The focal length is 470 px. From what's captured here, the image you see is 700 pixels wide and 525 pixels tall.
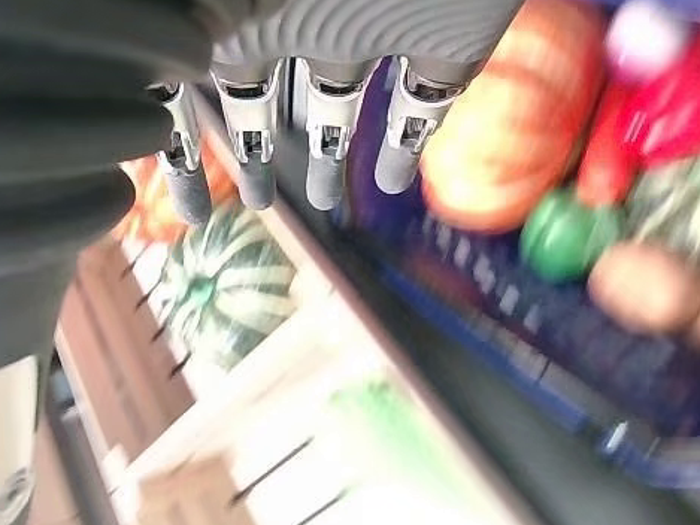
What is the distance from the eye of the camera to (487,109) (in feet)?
1.558

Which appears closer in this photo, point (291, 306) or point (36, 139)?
point (36, 139)

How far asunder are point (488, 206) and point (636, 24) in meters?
0.188

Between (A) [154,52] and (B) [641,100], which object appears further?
(B) [641,100]

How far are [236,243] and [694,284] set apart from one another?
1.511ft

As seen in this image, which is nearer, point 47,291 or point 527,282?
point 47,291

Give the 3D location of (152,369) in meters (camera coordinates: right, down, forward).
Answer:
(-0.324, 0.174, 0.734)

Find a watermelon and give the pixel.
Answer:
[229, 284]

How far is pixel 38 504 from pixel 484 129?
65.2 cm

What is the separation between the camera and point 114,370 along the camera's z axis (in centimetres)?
68.5

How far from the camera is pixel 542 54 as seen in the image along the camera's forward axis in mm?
469

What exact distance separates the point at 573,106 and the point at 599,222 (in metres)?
0.115

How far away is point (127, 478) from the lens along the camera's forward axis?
0.573m

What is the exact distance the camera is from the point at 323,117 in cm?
16.2

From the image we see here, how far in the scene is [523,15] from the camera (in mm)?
480

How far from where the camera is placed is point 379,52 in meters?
0.097

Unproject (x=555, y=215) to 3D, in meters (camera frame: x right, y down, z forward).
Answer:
(0.204, -0.045, 0.517)

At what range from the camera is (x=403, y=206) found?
0.631 meters
